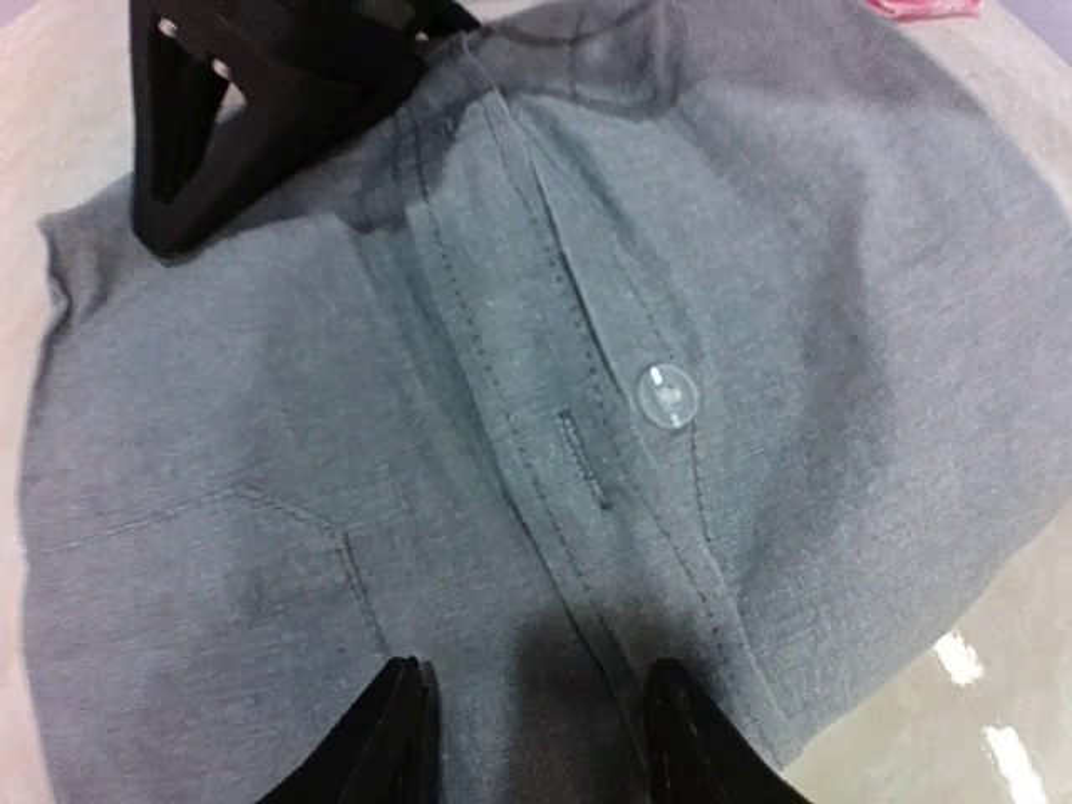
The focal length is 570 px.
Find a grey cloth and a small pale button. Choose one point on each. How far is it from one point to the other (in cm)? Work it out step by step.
Grey cloth: pixel (347, 439), depth ~ 12.3 cm
Small pale button: pixel (667, 394), depth ~ 11.2 cm
Offset across the image ~ 6.9 cm
Depth offset = 12.3 - 11.2 = 1.1 cm
Straight-line distance = sqrt(offset across the image**2 + depth offset**2) = sqrt(6.9**2 + 1.1**2) = 7.0 cm
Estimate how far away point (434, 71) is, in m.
0.14
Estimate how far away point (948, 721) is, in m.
0.11
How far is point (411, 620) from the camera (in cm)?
10.9
